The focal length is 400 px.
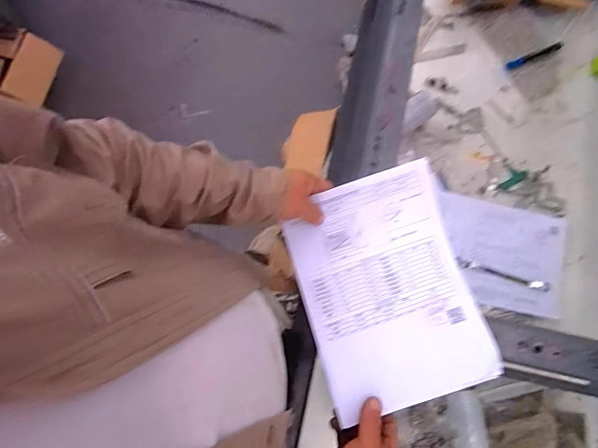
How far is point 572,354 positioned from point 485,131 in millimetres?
561

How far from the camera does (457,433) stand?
71.4cm

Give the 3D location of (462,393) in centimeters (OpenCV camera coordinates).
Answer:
(30.1, 31.2, 73.9)

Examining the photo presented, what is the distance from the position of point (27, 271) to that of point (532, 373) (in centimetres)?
59.3

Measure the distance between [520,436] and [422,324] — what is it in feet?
1.284

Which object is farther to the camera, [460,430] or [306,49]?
[306,49]

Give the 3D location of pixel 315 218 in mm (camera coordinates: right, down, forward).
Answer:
(22, -7, 532)

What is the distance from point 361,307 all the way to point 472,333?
146 mm

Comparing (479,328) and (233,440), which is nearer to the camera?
(233,440)

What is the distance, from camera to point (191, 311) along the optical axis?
32.6cm

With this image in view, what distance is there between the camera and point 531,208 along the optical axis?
87.3 centimetres

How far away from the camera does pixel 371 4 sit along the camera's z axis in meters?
0.732

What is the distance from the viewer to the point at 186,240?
44.4cm

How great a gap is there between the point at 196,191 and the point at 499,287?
2.126ft

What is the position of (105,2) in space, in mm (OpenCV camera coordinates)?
(-839, -965, 1747)

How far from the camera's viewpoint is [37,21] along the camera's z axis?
1717 mm

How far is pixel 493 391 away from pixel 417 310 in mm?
324

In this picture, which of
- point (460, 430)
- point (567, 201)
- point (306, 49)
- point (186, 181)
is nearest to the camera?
point (186, 181)

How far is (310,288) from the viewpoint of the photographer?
21.41 inches

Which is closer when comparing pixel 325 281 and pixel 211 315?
pixel 211 315

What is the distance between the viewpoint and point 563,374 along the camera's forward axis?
1.745 feet

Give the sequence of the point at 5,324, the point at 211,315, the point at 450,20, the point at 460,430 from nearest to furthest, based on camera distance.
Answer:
1. the point at 5,324
2. the point at 211,315
3. the point at 460,430
4. the point at 450,20

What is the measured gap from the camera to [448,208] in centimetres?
82.7
